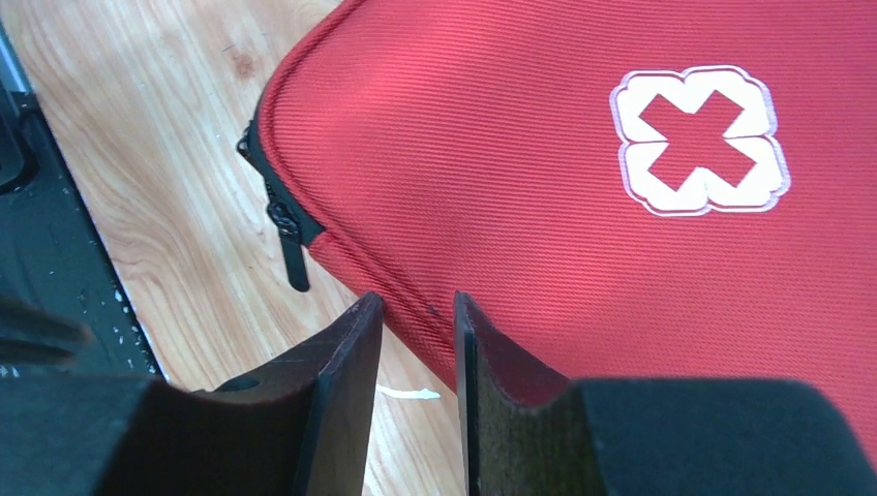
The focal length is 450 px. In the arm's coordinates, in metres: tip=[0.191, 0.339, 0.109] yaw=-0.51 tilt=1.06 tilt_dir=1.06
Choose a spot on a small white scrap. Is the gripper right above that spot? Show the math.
Small white scrap: pixel (403, 395)
Going straight down, the gripper lands at: (416, 303)
Offset right in the image ≈ -0.010 m
Offset up in the image ≈ -0.042 m
Image right, in the arm's axes = (cos(yaw), sin(yaw)) = (cos(-0.51), sin(-0.51)) = (0.873, -0.488)
Image up, in the arm's axes = (-sin(yaw), cos(yaw)) = (0.488, 0.873)
Move = offset right × image right + offset up × image up = -0.010 × (0.873, -0.488) + (-0.042) × (0.488, 0.873) = (-0.029, -0.032) m
Goal = tip + move = (0.191, 0.339) + (-0.029, -0.032) = (0.162, 0.307) m
Length of the move = √((-0.029)² + (-0.032)²) = 0.043 m
Lined up (within 0.02 m)? 0.043 ≥ 0.02, so no
